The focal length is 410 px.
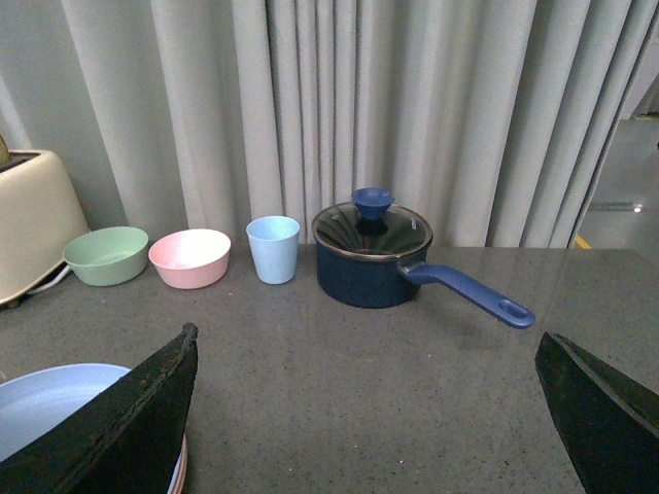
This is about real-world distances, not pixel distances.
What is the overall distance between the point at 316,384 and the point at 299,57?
43.4cm

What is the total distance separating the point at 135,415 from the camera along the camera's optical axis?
0.073 m

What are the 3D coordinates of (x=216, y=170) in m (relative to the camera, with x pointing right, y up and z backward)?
(-0.184, 0.133, -0.665)

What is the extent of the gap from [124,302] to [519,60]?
638 millimetres

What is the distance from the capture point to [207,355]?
48.4 centimetres

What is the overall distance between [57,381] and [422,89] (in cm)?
57.9

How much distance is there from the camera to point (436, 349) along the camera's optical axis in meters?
0.498

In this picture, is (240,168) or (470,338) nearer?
(470,338)

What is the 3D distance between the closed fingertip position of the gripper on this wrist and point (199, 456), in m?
0.338

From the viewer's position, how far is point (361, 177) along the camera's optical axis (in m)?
0.666

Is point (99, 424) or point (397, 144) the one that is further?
point (397, 144)

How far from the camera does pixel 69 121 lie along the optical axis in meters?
0.641

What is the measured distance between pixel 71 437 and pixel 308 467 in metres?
0.334

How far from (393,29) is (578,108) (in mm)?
291

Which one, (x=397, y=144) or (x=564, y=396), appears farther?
(x=397, y=144)

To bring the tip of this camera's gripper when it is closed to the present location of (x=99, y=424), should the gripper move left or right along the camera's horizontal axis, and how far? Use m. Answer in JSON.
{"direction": "left", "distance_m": 0.046}

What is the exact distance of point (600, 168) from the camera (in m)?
0.644

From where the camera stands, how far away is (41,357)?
481 millimetres

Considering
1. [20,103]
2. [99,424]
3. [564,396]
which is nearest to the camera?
[99,424]

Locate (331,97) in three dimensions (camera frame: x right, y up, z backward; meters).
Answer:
(0.002, 0.225, -0.595)

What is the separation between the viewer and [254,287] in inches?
24.10

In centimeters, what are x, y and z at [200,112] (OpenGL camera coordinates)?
(-19.3, 20.7, -60.7)

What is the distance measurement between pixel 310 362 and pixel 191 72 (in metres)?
0.430

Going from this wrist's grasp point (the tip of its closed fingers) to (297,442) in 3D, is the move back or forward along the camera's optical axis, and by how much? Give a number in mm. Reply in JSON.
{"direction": "forward", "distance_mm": 280}

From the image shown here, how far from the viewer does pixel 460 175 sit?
681 millimetres

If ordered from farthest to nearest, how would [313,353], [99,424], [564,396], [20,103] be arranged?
1. [20,103]
2. [313,353]
3. [564,396]
4. [99,424]

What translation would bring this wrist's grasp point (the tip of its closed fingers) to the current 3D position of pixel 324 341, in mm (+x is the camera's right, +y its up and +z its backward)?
(-14, -88, -410)
